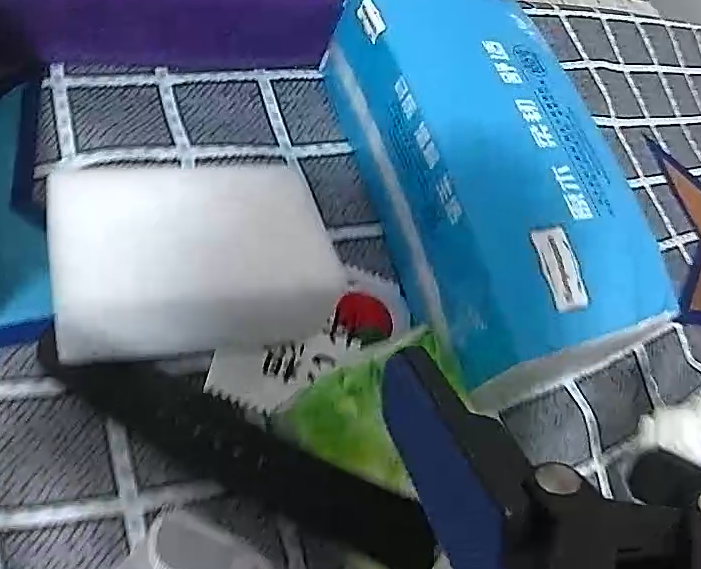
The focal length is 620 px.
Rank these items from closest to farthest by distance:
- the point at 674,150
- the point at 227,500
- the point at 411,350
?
the point at 411,350
the point at 227,500
the point at 674,150

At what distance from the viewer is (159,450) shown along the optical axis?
16.4cm

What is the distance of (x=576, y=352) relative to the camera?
18.0 cm

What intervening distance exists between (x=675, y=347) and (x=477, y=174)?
15.4cm

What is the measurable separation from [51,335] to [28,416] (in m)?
0.026

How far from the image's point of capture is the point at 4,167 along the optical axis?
18.7cm

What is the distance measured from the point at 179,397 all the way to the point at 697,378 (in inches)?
9.18

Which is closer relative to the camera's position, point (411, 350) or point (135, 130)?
point (411, 350)

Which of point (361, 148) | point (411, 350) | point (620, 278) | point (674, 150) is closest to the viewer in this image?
point (411, 350)

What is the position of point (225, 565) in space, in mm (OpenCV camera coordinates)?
(-31, 81, 160)

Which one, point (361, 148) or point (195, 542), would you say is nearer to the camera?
point (195, 542)

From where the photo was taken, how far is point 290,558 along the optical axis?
0.561 feet

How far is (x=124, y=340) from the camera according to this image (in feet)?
0.525

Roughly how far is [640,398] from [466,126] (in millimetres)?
144

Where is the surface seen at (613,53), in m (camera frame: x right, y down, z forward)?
(0.182, -0.140, 0.361)

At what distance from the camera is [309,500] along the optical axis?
162mm

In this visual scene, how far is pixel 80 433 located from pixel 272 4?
171mm

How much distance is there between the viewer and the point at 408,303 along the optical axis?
22.6 cm

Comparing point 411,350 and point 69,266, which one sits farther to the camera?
point 69,266

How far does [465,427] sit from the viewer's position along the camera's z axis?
0.096 m

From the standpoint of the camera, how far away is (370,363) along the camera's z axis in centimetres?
18.1

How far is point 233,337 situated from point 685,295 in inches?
9.30

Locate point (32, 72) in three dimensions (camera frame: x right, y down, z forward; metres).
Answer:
(-0.121, -0.081, 0.203)
